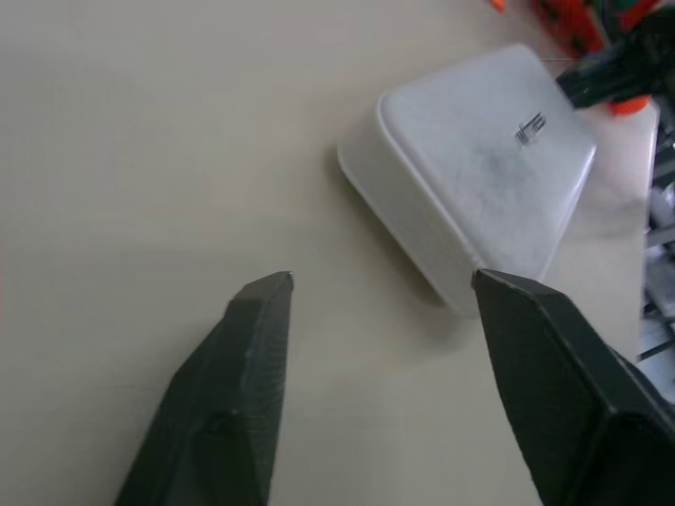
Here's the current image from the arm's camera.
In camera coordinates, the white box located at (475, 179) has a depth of 14.6 cm.
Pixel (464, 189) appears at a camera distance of 13.9 cm.
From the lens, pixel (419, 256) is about 14.2 cm away.
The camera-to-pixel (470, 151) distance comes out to 15.4 cm.
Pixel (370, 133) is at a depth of 13.5 cm.
